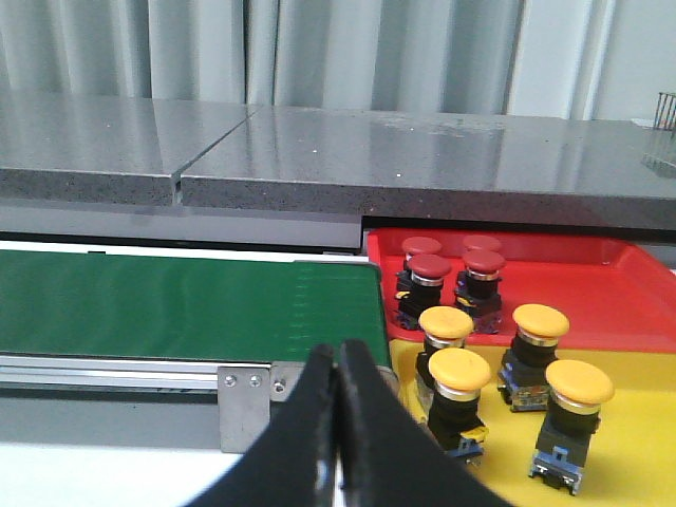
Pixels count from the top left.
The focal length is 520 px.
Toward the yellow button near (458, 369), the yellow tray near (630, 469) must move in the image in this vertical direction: up.
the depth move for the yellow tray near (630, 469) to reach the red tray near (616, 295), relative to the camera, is farther
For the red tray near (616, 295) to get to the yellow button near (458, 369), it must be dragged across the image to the left.
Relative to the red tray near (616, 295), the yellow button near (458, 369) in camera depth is closer.
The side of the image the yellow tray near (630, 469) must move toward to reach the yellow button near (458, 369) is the left.
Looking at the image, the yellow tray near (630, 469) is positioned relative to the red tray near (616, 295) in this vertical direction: down.
